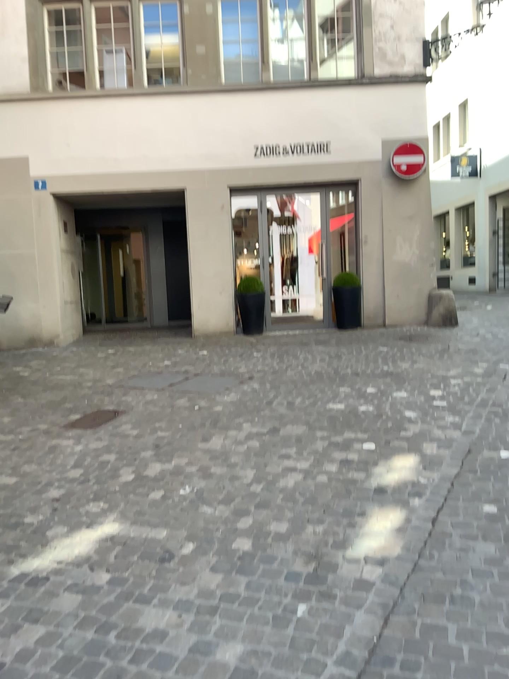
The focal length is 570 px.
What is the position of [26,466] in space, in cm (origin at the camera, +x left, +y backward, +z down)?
(154, -382, 87)

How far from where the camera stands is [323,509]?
296 cm

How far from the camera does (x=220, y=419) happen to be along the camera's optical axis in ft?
15.1

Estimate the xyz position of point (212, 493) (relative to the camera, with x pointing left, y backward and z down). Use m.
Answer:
(0.25, -3.23, 0.89)

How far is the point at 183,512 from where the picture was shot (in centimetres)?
303

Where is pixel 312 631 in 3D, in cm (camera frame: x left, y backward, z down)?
(-21, -204, 106)

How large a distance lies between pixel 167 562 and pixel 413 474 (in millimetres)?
1547

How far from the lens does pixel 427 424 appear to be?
416 cm

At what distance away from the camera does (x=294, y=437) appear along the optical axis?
408cm

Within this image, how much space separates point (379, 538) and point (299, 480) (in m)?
0.78

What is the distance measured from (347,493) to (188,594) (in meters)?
1.15

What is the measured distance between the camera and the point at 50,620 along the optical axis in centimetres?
220

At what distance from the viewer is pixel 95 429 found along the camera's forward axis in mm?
4508

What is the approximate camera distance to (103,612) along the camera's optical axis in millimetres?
2221

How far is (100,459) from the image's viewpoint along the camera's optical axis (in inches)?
152

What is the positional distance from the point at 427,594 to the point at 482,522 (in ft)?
2.16

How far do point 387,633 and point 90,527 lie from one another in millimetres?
1606
